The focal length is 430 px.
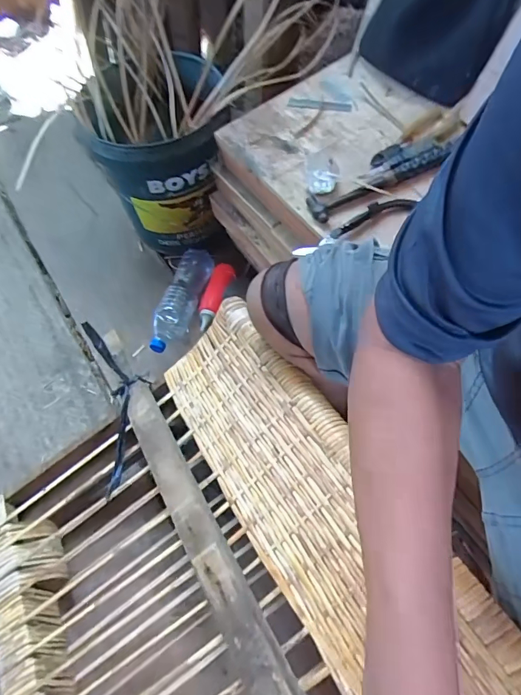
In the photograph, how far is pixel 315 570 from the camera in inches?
18.99

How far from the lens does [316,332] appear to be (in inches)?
20.47

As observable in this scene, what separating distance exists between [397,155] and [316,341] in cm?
37.5

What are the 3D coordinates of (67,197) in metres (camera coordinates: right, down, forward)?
(-0.465, -0.362, 1.027)

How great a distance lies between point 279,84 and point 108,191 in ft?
1.53

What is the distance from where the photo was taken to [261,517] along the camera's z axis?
0.54 meters

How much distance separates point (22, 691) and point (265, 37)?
3.771ft

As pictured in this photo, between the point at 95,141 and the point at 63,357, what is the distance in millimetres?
459

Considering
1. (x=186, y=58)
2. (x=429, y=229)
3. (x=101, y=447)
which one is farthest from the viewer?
(x=186, y=58)

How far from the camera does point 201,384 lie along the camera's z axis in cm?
67.6

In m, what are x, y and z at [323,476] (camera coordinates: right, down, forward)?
(0.076, 0.156, 0.515)

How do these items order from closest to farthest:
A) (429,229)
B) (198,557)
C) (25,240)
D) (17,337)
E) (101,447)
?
1. (429,229)
2. (198,557)
3. (101,447)
4. (17,337)
5. (25,240)

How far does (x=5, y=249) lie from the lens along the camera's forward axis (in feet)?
3.68

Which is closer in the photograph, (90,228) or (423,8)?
(423,8)

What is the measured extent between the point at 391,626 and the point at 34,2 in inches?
100.12

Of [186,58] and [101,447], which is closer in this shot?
[101,447]

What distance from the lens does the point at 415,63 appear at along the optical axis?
2.504 feet

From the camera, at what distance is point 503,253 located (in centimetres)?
20.3

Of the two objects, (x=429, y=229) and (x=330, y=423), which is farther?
(x=330, y=423)

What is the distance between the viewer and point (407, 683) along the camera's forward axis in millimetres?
199

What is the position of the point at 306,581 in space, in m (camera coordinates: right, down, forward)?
(0.052, 0.264, 0.482)

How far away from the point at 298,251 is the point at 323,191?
0.12m

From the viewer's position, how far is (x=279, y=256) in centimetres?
77.2
